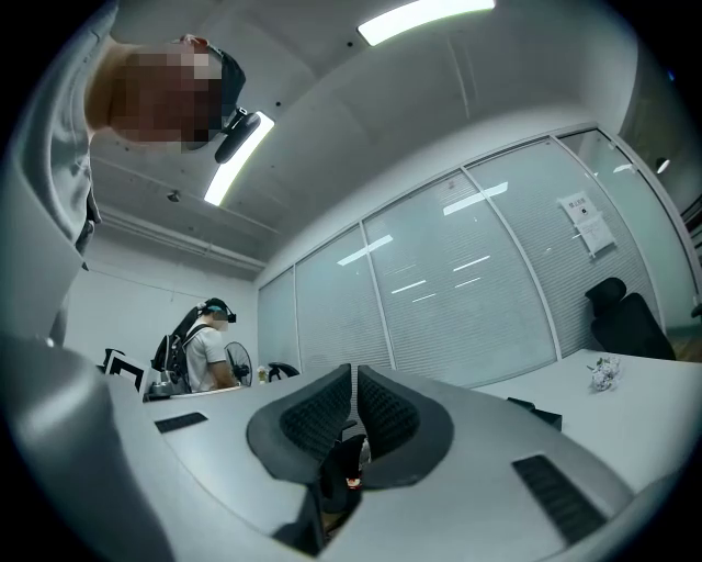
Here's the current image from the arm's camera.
Question: Tell me which of point [381, 328] and point [213, 238] sits nearer to the lens.
Answer: Point [381, 328]

Question: Point [330, 233] or point [290, 236], which one's closer?
Answer: Point [330, 233]

Question: Report the depth value at point [446, 255]. Use feet. No need to be exact.
Answer: 4 feet

Question: What depth would a depth sensor at the camera report for point [482, 212] (feet)? No need to be exact.
Answer: 3 feet

Question: what depth is point [478, 276] at
Use feet. No need to be exact.
Answer: 3 feet

Question: How distant is point [213, 238] from point [478, 276] (feet)? No need to be exact.
Answer: 13 feet

